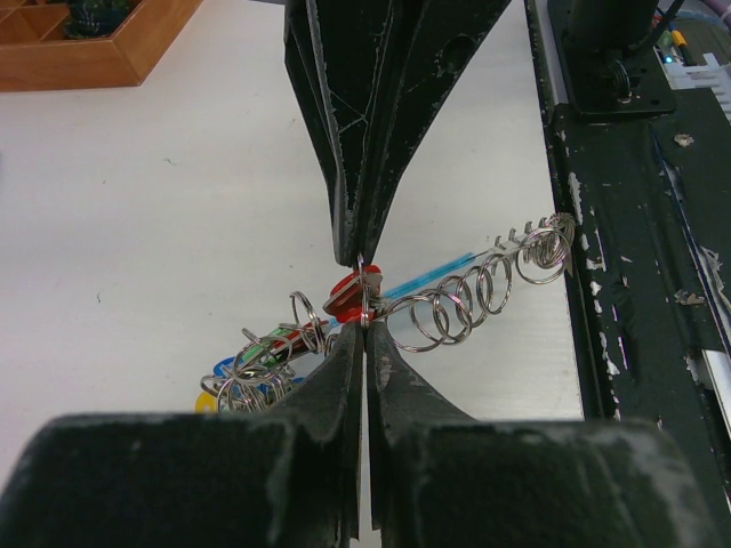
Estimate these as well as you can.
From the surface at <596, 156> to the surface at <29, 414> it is 40.1 centimetres.
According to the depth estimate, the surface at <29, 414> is 25.9 centimetres from the camera.
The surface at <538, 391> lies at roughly 22.8 centimetres from the camera.
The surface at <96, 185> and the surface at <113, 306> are 13.8 centimetres apart.
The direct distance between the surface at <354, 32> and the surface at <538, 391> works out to 19.5 centimetres.
